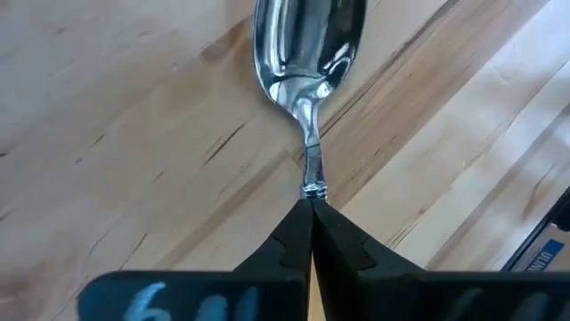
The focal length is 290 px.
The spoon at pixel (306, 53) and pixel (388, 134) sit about 61 mm from each other.
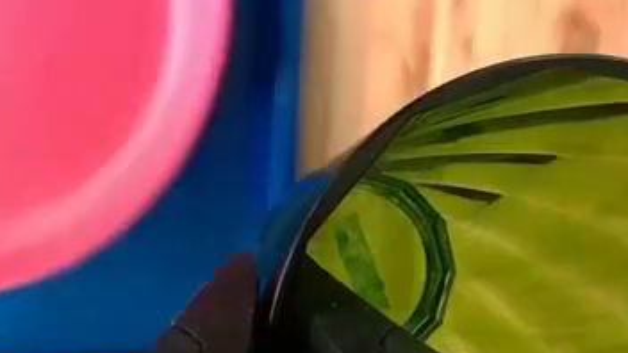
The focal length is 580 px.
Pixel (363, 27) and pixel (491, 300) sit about 166 mm from each other.
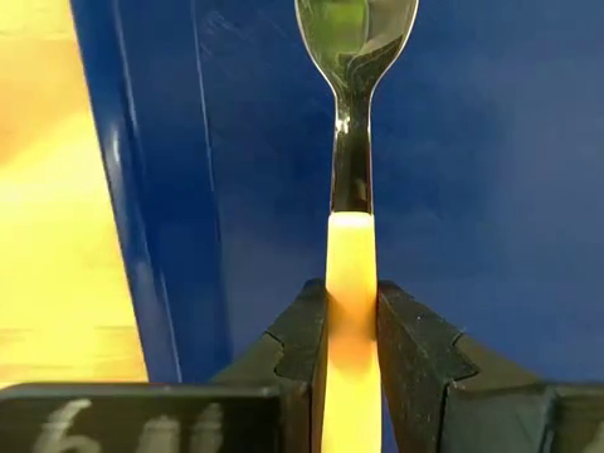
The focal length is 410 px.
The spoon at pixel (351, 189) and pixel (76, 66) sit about 83 mm from each other.
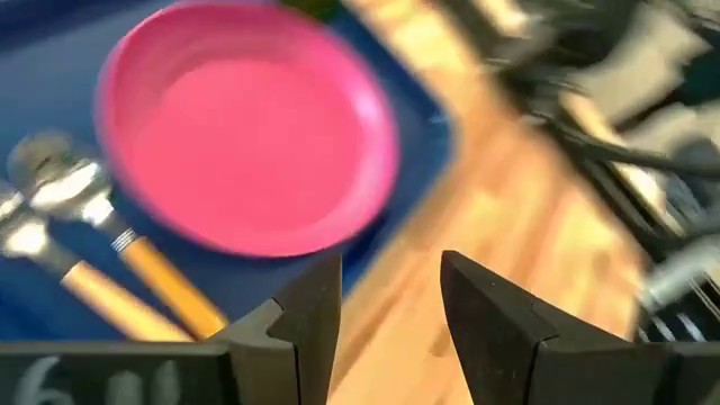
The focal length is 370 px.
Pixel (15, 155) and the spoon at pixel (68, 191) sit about 41 mm from each other.
